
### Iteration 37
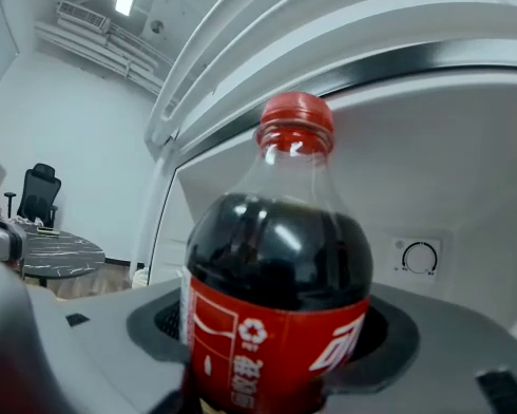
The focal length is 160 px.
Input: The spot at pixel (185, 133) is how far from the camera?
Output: 176.6 cm

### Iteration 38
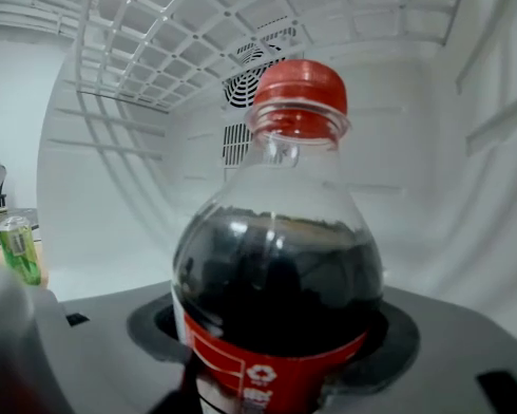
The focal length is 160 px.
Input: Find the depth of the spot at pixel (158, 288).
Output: 10.1 cm
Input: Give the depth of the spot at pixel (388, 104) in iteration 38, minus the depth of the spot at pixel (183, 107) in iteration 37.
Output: -114.2 cm
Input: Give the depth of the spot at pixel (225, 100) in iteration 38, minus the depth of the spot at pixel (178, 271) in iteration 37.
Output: -7.8 cm
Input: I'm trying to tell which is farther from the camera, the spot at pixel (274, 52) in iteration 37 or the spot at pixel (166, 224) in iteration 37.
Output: the spot at pixel (274, 52) in iteration 37
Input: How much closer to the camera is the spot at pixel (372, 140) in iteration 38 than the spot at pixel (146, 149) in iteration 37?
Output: 199.6 cm
